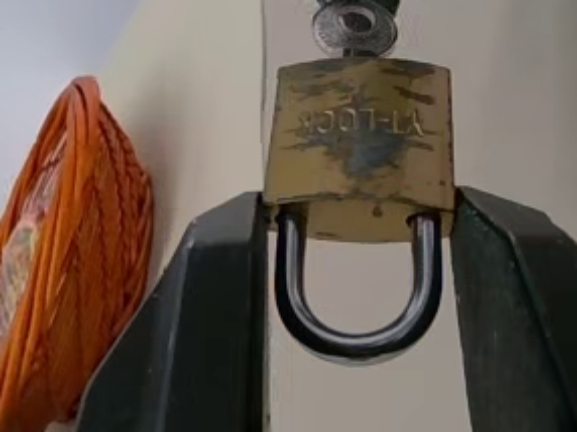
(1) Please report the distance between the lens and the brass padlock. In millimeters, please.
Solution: 94
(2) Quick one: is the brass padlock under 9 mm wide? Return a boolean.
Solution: false
